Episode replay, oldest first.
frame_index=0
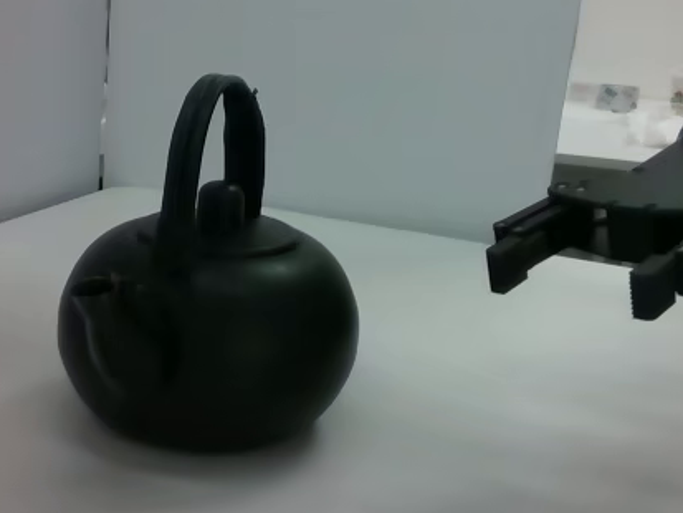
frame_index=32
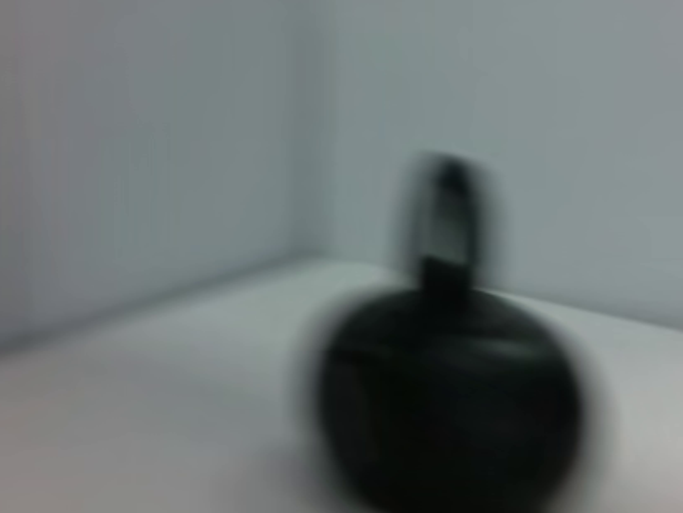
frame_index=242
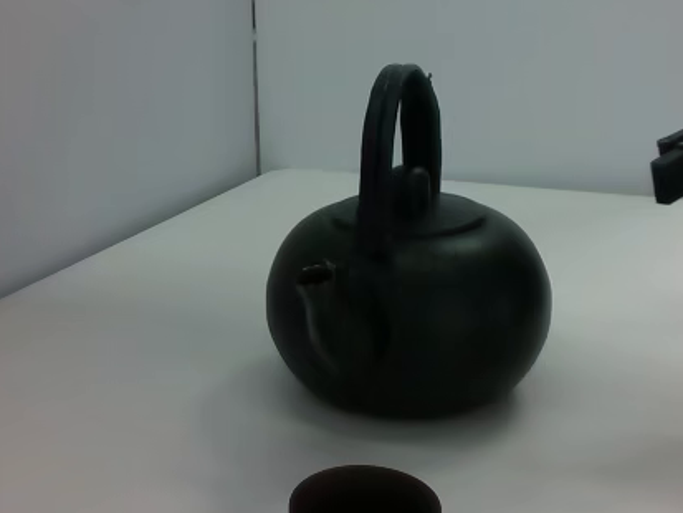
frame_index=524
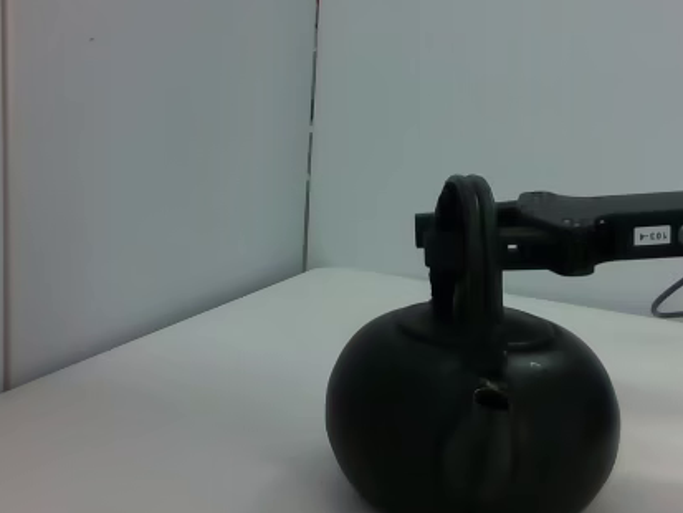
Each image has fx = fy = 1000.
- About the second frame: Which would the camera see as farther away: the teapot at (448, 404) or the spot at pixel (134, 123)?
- The spot at pixel (134, 123).
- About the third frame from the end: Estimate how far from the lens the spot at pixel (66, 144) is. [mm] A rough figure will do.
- 631 millimetres.
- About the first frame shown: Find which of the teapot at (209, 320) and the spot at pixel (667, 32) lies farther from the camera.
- The spot at pixel (667, 32).
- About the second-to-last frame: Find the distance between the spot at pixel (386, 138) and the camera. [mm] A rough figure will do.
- 427 millimetres.
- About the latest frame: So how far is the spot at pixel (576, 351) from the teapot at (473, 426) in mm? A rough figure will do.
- 72 millimetres.
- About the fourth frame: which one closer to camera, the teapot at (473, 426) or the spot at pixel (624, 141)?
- The teapot at (473, 426).
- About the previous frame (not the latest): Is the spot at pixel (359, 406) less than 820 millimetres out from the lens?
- Yes.
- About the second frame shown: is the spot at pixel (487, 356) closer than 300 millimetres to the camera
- No.
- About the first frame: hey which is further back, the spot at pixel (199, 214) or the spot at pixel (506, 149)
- The spot at pixel (506, 149).
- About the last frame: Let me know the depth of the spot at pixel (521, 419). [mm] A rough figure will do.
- 421 millimetres.
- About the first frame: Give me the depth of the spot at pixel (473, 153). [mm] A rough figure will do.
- 836 millimetres.
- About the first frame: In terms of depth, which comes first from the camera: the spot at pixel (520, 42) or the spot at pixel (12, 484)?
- The spot at pixel (12, 484).
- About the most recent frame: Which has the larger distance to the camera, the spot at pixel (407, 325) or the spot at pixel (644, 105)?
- The spot at pixel (644, 105).
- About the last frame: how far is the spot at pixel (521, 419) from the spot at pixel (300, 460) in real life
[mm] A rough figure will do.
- 144 millimetres.
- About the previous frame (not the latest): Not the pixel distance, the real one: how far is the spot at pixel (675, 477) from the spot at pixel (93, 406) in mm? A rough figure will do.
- 259 millimetres.
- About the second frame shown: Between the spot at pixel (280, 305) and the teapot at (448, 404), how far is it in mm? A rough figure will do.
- 372 millimetres.
